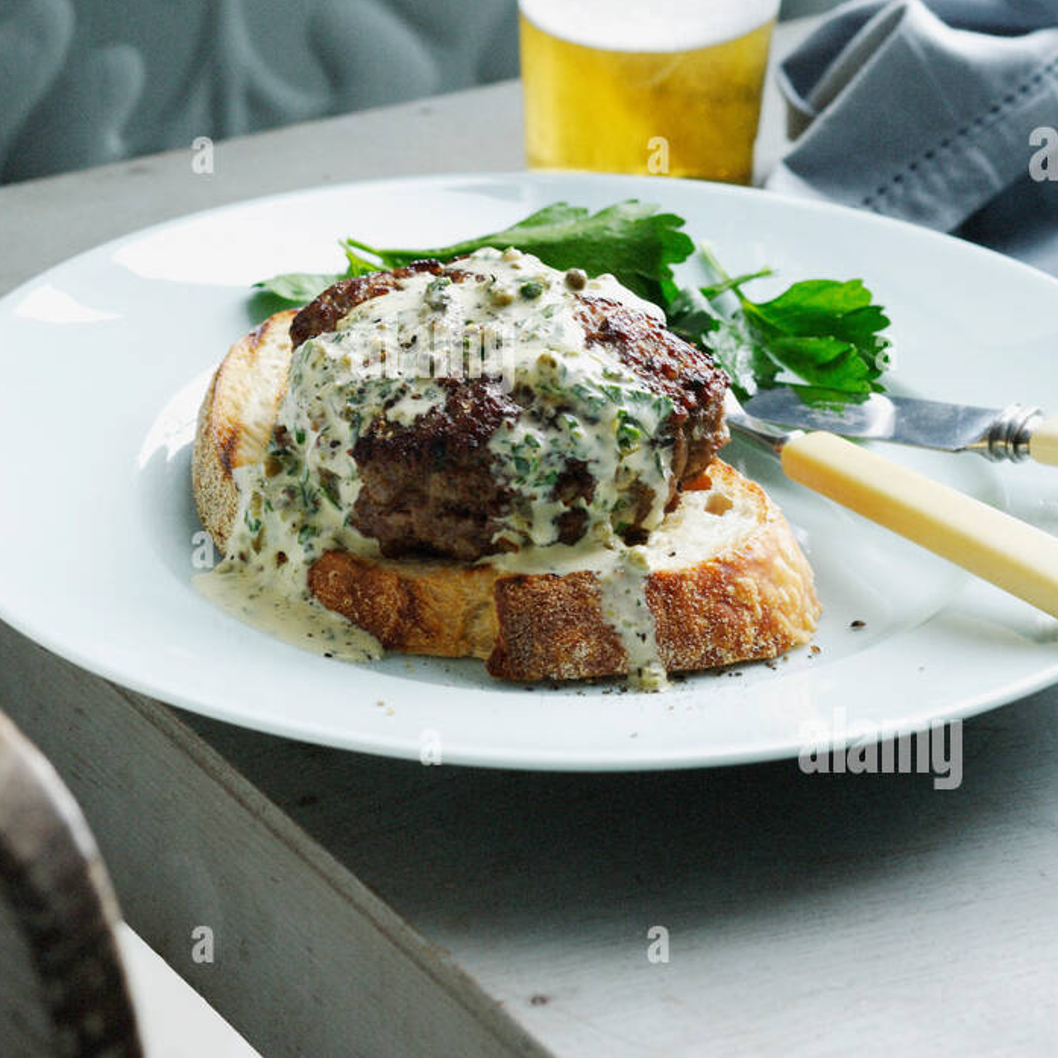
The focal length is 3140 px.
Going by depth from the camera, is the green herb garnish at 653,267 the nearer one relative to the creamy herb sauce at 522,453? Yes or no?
no
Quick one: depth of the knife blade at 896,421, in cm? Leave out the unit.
74.4
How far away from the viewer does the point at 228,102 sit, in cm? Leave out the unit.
115.7
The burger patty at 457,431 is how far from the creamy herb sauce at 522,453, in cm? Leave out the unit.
1.5
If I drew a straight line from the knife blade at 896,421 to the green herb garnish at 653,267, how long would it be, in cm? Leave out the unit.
8.7
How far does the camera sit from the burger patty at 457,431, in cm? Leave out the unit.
66.5
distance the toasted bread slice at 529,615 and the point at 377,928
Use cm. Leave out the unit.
7.4
